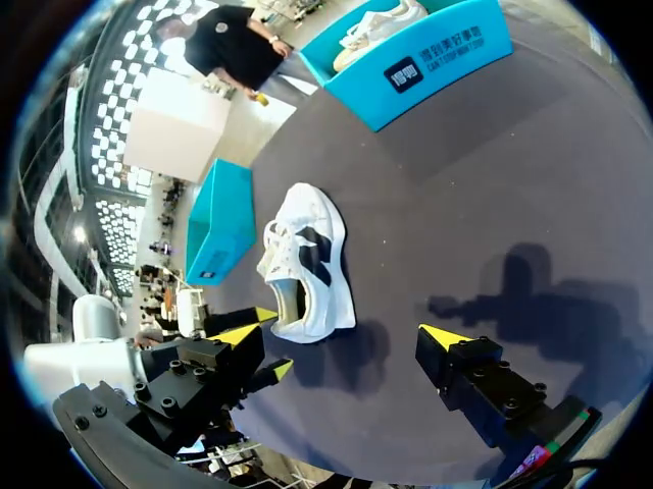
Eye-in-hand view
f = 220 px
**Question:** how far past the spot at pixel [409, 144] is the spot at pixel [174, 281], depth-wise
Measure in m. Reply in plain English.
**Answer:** The distance from the camera to the spot at pixel [174, 281] exceeds that to the spot at pixel [409, 144] by 4.078 m.

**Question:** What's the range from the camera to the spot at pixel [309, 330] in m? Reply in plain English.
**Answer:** Relative to the camera, the spot at pixel [309, 330] sits at a depth of 0.277 m.

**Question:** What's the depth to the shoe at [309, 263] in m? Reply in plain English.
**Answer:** From the viewpoint of this photo, the shoe at [309, 263] is 0.308 m away.

